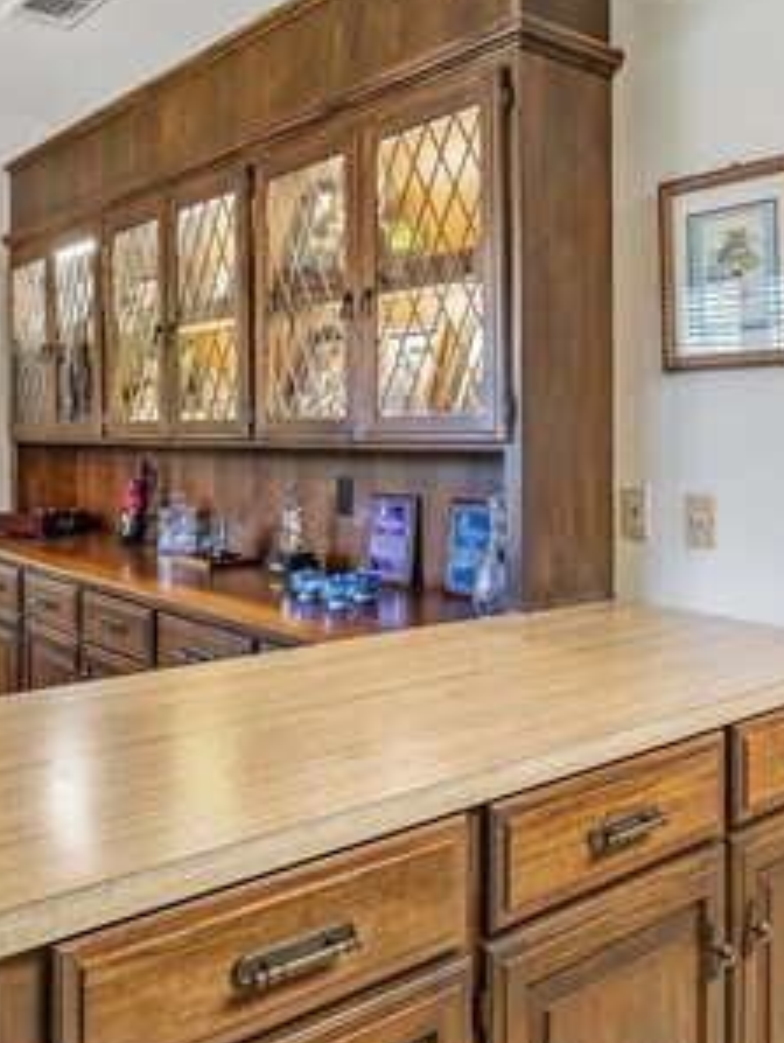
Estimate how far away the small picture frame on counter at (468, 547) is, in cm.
271.1
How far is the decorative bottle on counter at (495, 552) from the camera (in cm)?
245.6
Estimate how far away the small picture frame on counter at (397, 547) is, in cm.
294.3
